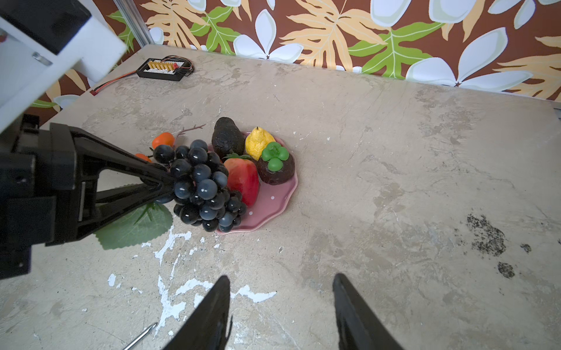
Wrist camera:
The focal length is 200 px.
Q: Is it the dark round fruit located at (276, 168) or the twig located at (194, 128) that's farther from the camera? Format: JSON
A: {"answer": "twig"}
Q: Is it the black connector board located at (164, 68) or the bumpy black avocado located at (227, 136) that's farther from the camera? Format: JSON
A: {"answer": "black connector board"}
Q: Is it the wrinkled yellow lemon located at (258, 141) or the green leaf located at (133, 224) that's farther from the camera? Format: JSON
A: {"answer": "wrinkled yellow lemon"}
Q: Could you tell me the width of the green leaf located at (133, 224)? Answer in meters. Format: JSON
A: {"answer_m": 0.028}
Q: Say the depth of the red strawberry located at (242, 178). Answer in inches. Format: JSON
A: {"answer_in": 11.8}
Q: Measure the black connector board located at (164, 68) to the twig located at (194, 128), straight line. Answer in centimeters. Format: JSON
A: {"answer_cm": 25.7}
